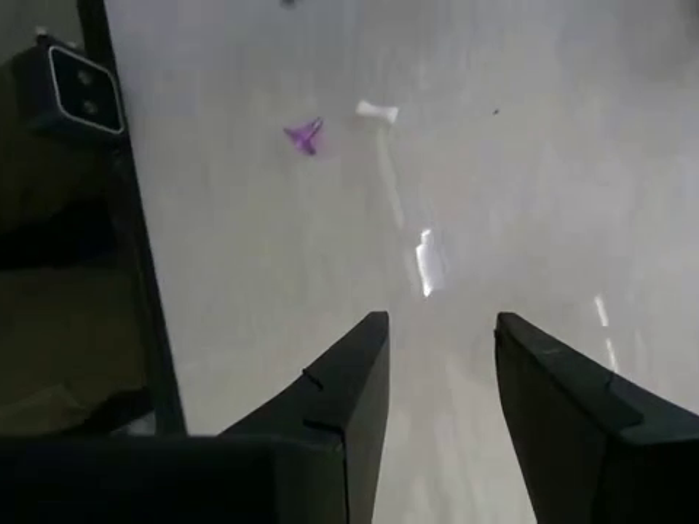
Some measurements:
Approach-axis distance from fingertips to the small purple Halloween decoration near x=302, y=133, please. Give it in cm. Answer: 19.5 cm
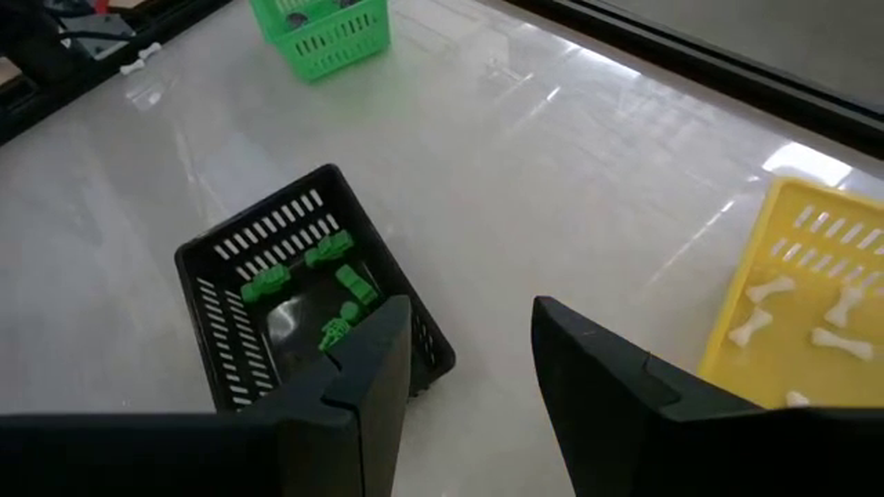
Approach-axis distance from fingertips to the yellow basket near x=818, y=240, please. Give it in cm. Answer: 12.0 cm
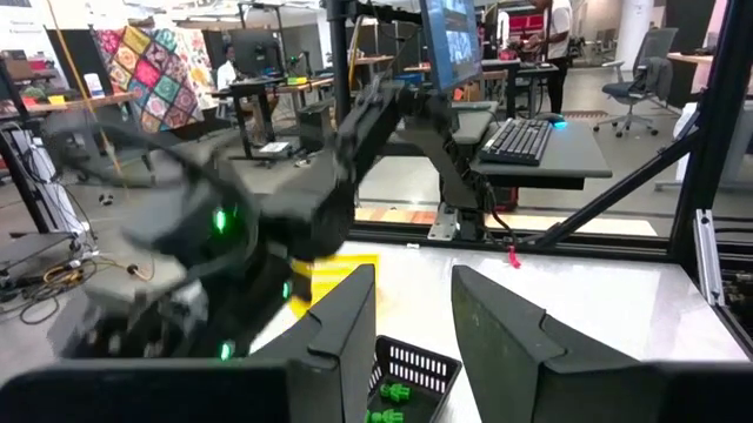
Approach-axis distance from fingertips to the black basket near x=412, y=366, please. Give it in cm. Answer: 27.6 cm
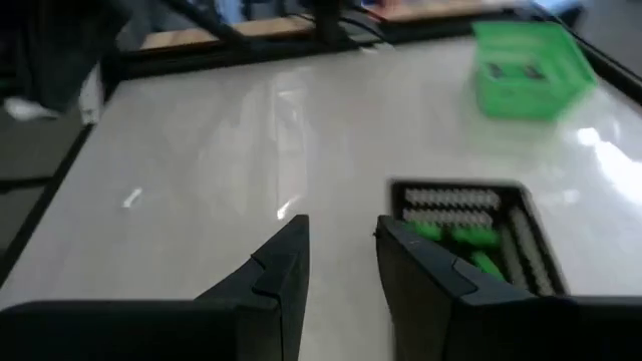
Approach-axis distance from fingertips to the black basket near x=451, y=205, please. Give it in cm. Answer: 16.4 cm
